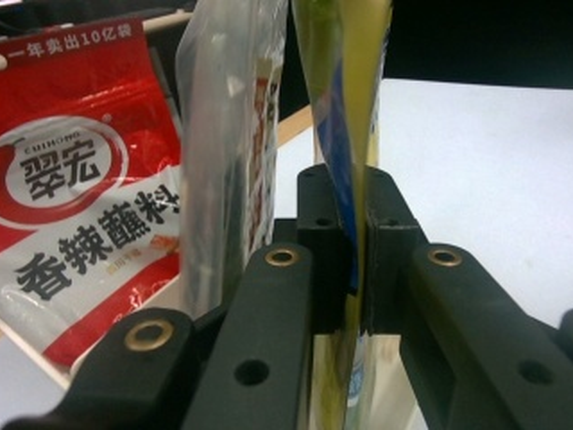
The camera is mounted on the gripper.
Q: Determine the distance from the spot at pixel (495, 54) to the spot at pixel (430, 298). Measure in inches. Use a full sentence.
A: The direct distance between the spot at pixel (495, 54) and the spot at pixel (430, 298) works out to 30 in.
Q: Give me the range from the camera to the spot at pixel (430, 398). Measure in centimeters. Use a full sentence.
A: In camera coordinates, the spot at pixel (430, 398) has a depth of 7 cm.
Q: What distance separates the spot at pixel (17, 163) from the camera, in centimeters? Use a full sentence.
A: The range from the camera to the spot at pixel (17, 163) is 23 cm.
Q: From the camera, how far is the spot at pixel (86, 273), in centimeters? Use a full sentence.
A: The spot at pixel (86, 273) has a depth from the camera of 26 cm.
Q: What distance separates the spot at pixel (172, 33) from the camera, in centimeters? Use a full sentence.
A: The spot at pixel (172, 33) has a depth from the camera of 146 cm.
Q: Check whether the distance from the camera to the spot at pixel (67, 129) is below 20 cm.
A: no
